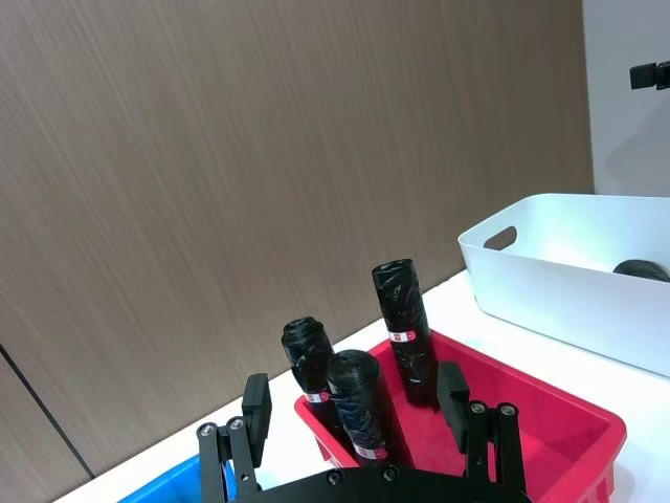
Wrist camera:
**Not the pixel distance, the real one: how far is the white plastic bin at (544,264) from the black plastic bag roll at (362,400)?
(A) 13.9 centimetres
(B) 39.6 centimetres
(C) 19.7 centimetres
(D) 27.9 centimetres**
(D) 27.9 centimetres

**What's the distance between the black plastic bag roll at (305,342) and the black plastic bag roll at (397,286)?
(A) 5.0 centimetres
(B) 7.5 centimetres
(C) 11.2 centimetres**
(C) 11.2 centimetres

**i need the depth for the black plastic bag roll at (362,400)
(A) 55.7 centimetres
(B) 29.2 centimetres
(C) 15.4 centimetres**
(B) 29.2 centimetres

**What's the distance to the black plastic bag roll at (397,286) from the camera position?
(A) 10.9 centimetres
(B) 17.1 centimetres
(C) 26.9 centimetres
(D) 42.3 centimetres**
(D) 42.3 centimetres

